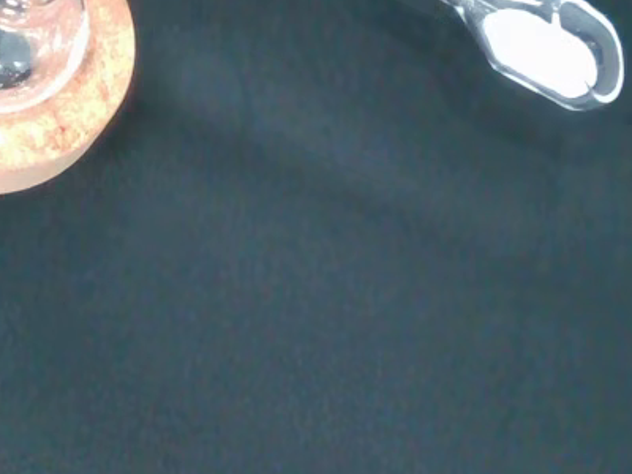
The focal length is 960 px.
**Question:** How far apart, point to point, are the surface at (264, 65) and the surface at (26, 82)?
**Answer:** approx. 9.1 cm

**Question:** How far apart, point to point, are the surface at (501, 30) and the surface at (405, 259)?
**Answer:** approx. 9.6 cm

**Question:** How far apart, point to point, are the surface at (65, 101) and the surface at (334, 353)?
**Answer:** approx. 11.6 cm

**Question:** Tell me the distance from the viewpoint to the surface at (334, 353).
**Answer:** approx. 30.9 cm

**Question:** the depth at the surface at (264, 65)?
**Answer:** approx. 31.9 cm

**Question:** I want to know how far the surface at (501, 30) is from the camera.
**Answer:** approx. 35.6 cm

